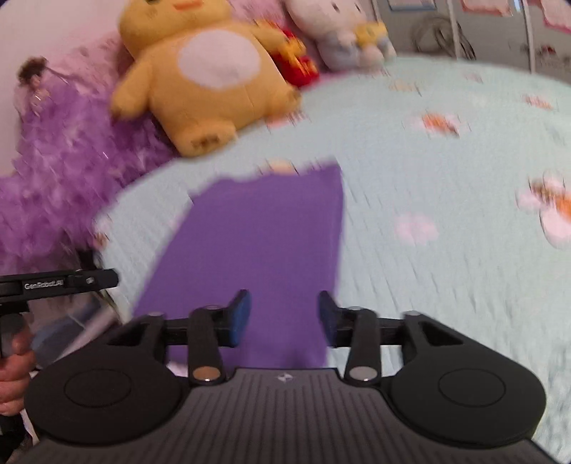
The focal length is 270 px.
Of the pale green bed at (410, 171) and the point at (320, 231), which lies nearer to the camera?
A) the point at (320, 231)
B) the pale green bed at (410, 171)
A

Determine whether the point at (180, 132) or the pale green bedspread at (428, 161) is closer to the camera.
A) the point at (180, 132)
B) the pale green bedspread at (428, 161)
B

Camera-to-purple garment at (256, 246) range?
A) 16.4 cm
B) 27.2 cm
B

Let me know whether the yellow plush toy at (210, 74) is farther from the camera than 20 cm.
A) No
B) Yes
B

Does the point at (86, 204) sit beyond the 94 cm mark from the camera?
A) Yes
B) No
B

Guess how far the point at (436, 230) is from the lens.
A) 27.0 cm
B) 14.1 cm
A

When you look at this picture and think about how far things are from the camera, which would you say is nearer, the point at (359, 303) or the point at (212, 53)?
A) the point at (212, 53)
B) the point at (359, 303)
B

